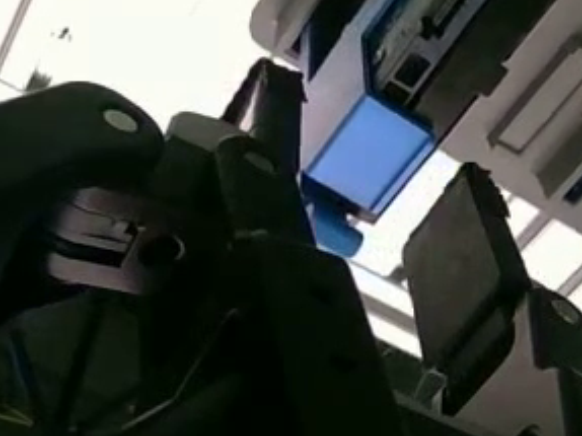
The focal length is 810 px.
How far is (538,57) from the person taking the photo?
339 mm

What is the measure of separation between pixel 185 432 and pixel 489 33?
13.3 centimetres

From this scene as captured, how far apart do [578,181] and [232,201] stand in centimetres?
27.4

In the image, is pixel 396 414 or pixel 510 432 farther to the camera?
pixel 510 432

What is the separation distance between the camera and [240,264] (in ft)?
0.317

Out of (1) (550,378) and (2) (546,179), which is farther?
(2) (546,179)

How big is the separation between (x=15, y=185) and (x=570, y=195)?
30.0 cm

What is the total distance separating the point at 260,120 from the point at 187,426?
0.214 feet

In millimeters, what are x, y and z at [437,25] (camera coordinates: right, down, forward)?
(33, -44, 182)

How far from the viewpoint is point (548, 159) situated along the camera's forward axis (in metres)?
0.361

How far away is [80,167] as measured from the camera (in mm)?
100

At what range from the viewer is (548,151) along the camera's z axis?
0.359m

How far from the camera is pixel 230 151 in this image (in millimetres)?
118

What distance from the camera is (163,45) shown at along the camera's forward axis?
0.353 m

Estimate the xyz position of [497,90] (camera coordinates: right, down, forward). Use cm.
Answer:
(9.0, -5.6, 34.8)

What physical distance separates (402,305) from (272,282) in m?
0.345

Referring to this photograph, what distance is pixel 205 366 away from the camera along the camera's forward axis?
96 mm

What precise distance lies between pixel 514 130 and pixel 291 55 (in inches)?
4.28

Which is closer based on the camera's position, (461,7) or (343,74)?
(461,7)

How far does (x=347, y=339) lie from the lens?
0.286ft

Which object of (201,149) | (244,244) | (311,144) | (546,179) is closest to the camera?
(244,244)

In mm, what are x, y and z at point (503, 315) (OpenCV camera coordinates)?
(33, 15, 125)

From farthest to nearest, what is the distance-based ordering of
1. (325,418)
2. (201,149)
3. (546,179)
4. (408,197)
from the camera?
(408,197) > (546,179) > (201,149) > (325,418)
